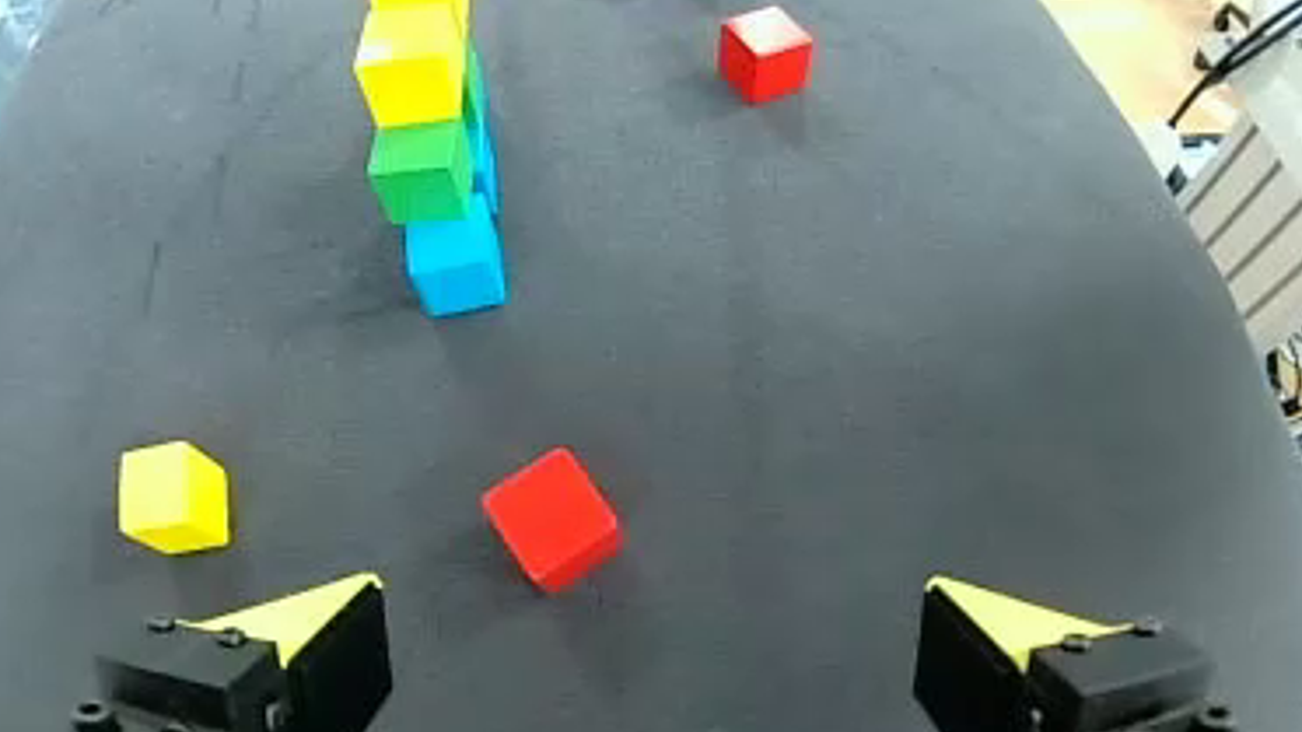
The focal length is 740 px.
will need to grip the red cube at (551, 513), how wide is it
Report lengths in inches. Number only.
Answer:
1.2
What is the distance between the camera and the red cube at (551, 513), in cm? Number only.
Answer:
20.5
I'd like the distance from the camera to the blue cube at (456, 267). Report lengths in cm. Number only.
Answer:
24.8
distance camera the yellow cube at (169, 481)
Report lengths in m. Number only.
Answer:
0.205
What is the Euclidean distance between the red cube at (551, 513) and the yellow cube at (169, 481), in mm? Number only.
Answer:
133
